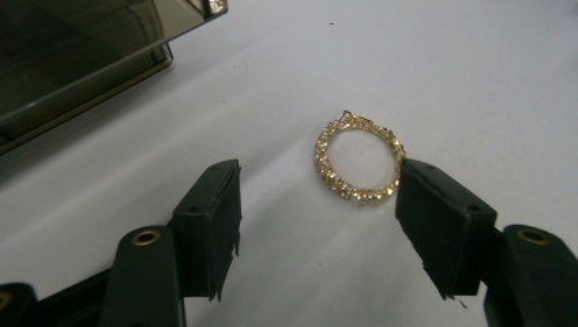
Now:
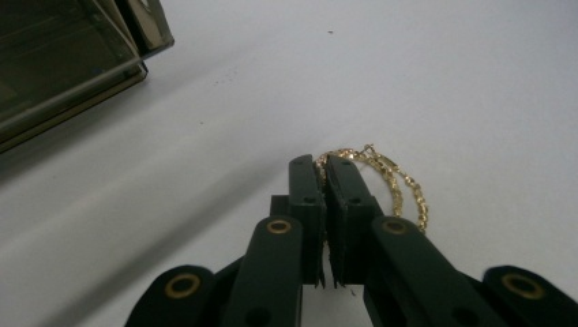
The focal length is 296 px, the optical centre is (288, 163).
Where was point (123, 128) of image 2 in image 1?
[154, 107]
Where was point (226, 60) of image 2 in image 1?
[242, 48]
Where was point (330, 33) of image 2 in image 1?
[331, 24]
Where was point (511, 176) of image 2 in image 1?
[496, 139]
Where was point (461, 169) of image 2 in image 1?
[452, 135]
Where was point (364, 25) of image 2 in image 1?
[361, 17]
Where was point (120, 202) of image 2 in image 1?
[157, 168]
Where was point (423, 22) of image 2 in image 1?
[412, 14]
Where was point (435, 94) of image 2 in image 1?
[426, 74]
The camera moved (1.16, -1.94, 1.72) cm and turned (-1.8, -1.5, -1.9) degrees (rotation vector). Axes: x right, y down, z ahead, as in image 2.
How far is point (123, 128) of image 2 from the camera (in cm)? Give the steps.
Match in image 1: (154, 107)
Lens distortion: small
With the camera's turn undone = (154, 107) rotated by (1.8, 1.5, 1.9) degrees = (164, 94)
Shift in x = 164 − 123 = 41 px
Pixels from centre = 164 − 288 = -124 px
Depth = (focal length × move right − pixels from centre × move ahead) ÷ shift = (296 × 1.16 − (-124) × 1.72) ÷ 41 = (343.36 − (-213.28)) ÷ 41 = 556.64 ÷ 41 = 13.6 cm
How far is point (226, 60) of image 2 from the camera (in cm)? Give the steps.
Match in image 1: (242, 48)
Lens distortion: small
With the camera's turn undone = (242, 48) rotated by (1.8, 1.5, 1.9) degrees = (253, 36)
Shift in x = 253 − 226 = 27 px
Pixels from centre = 253 − 288 = -35 px
Depth = (focal length × move right − pixels from centre × move ahead) ÷ shift = (296 × 1.16 − (-35) × 1.72) ÷ 27 = (343.36 − (-60.2)) ÷ 27 = 403.56 ÷ 27 = 14.9 cm
